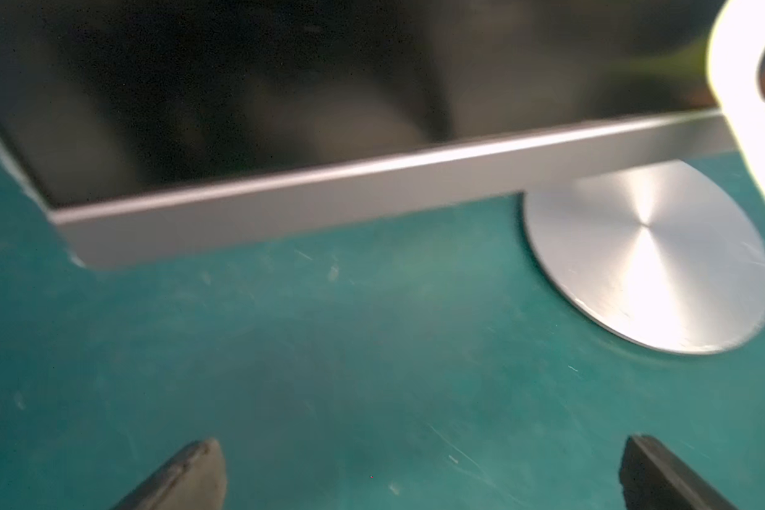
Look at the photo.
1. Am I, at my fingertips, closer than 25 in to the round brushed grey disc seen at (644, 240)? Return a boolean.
True
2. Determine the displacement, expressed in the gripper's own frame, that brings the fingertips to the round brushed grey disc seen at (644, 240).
6.6 in right; 3.2 in down; 8.2 in forward
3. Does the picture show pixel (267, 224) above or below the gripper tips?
Above
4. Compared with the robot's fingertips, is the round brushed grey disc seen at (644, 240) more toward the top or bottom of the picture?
Top
